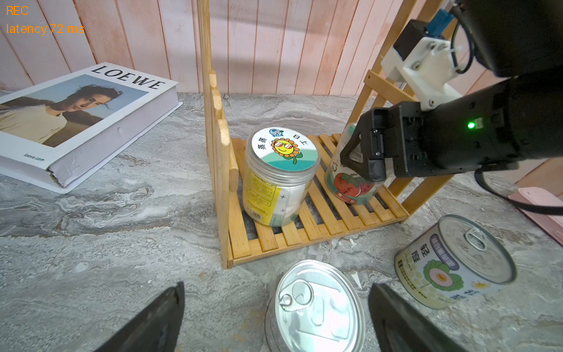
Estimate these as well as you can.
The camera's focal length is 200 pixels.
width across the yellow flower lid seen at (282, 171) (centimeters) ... 8
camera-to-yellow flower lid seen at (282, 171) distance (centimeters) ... 19
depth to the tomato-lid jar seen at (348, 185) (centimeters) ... 28
